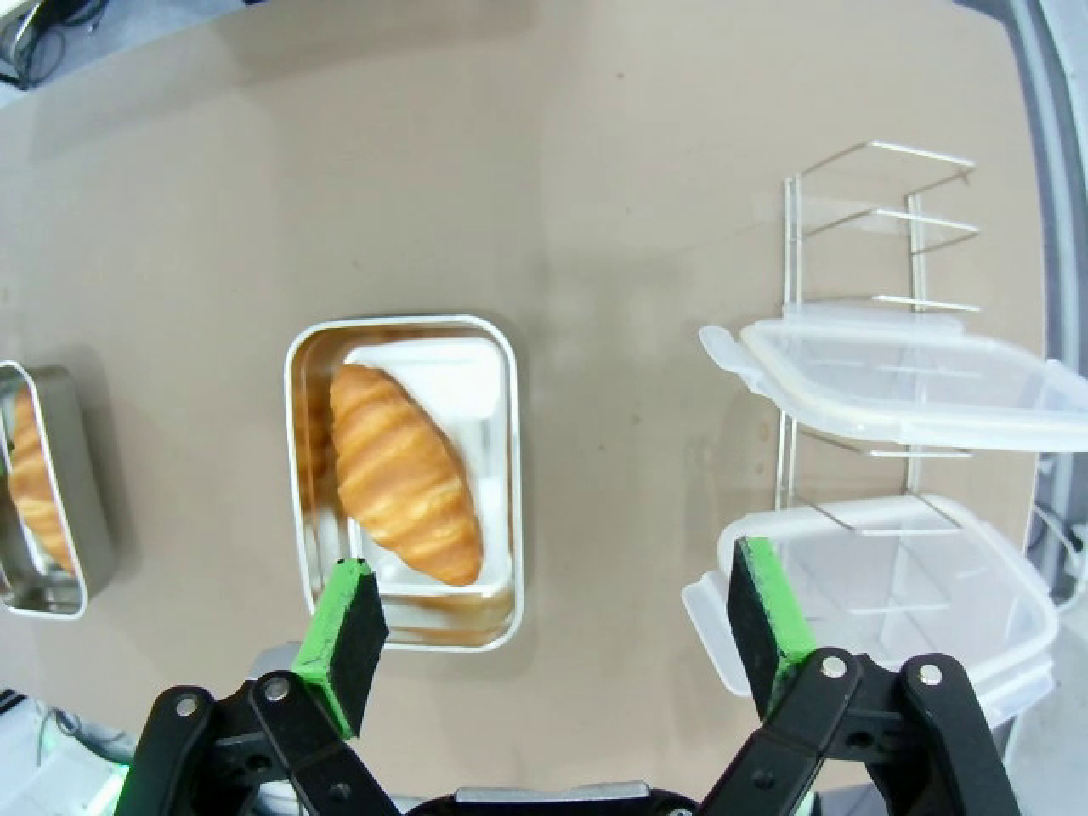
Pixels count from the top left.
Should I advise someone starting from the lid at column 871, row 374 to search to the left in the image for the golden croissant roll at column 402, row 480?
yes
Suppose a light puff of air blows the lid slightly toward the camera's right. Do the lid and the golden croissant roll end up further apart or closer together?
further apart
